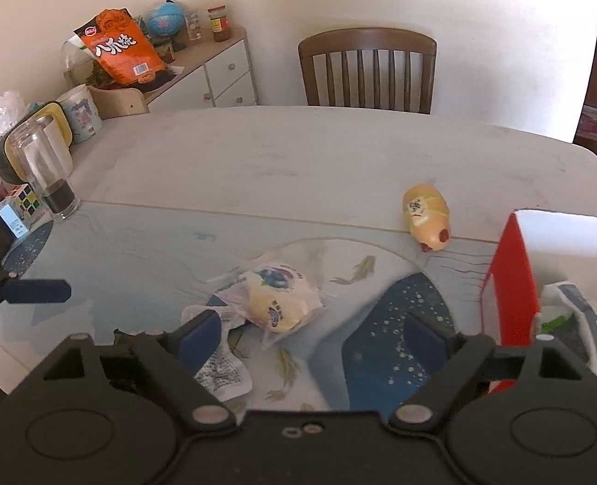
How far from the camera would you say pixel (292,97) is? 127.9 cm
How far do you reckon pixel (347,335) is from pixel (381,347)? 3.2 cm
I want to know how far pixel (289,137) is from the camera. 55.1 cm
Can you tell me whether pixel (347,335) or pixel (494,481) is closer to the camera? pixel (494,481)
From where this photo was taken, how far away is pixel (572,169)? 41.3 cm
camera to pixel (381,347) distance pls 28.7 cm
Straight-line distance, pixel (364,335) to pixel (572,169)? 44.2 cm
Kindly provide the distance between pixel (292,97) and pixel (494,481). 138.6 cm
